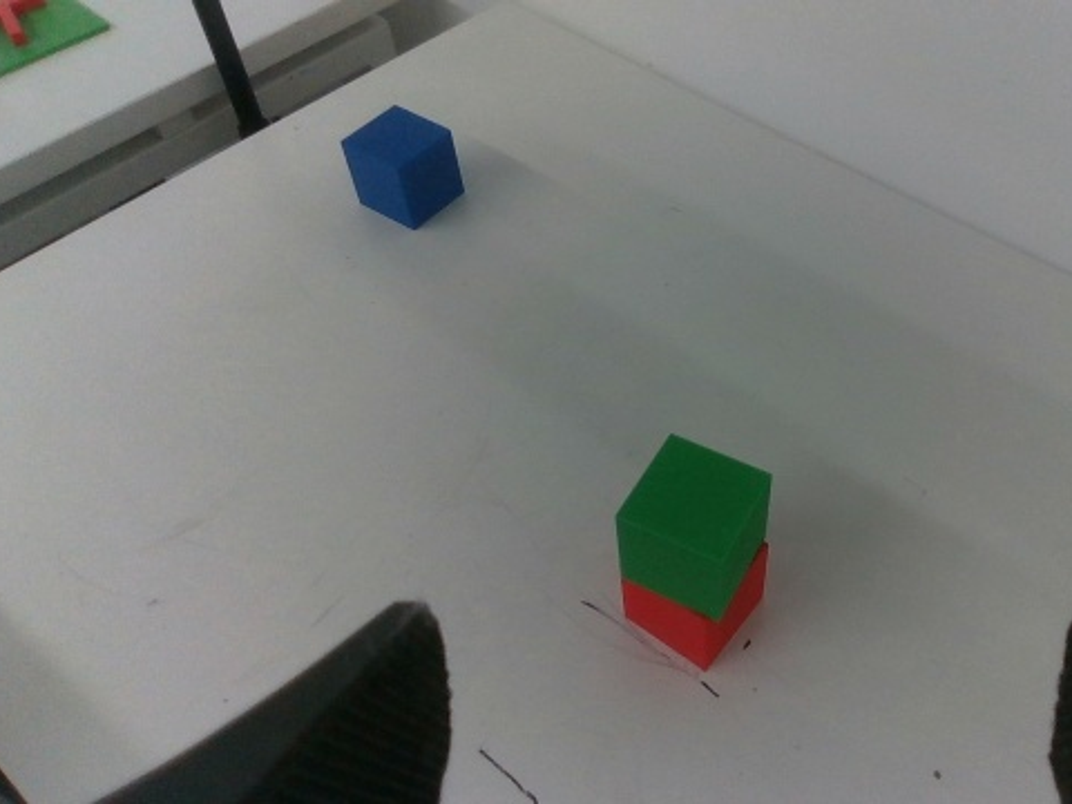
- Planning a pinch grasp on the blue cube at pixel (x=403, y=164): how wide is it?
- 77 millimetres
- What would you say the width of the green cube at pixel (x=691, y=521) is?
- 60 millimetres
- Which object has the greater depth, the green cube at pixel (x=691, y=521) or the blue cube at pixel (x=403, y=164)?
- the blue cube
